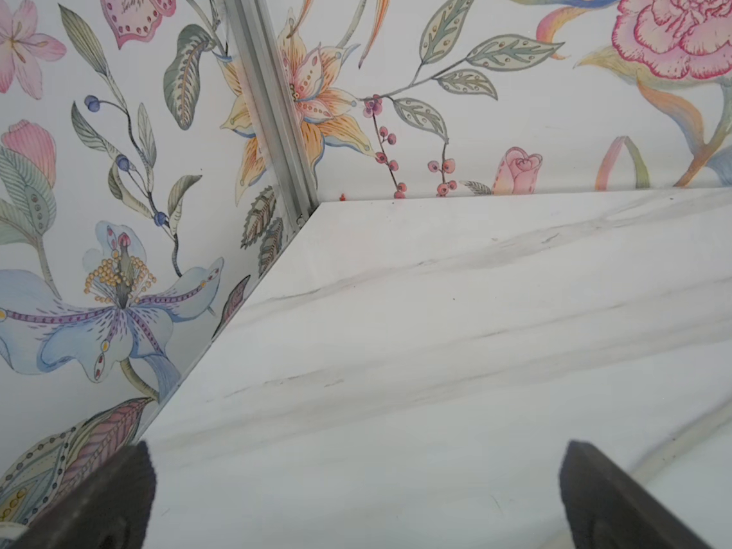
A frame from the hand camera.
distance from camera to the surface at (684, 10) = 36.1 centimeters
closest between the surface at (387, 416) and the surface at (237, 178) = The surface at (387, 416)
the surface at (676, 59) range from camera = 38.1 centimeters
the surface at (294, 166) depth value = 54.4 centimeters
